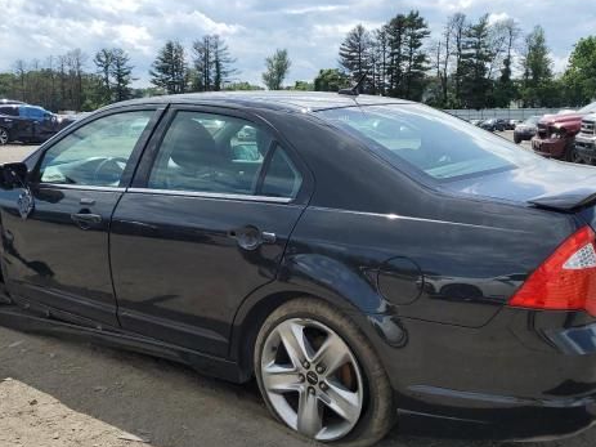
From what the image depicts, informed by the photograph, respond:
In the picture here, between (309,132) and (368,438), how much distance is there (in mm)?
1412

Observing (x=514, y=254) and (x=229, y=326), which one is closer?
(x=514, y=254)

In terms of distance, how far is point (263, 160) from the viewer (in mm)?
3312

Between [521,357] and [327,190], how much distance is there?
1.08 meters

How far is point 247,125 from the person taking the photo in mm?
3423

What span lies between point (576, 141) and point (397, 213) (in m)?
11.7

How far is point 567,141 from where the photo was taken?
14.6 meters

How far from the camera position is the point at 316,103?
3.57 m

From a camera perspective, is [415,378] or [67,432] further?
[67,432]

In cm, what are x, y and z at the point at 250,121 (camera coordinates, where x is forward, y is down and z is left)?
(341, -50, 24)

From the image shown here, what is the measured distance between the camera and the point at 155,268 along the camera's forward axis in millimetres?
3518

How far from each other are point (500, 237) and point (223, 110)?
1.65 m

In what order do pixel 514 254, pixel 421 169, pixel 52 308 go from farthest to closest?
pixel 52 308 > pixel 421 169 > pixel 514 254

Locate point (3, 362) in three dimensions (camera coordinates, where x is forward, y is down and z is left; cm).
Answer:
(415, 85, 179)

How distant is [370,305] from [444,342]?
0.33m

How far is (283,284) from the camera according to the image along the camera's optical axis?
301cm

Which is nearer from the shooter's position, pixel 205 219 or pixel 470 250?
pixel 470 250

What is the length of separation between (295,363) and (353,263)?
60 cm

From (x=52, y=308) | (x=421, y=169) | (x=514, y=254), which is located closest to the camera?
(x=514, y=254)

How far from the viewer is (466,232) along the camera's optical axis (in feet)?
8.59

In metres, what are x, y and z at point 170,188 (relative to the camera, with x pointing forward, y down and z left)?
(3.58, -0.18, 0.66)

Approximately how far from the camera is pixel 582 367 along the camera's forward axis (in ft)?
8.15

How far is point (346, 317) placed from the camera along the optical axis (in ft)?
9.41
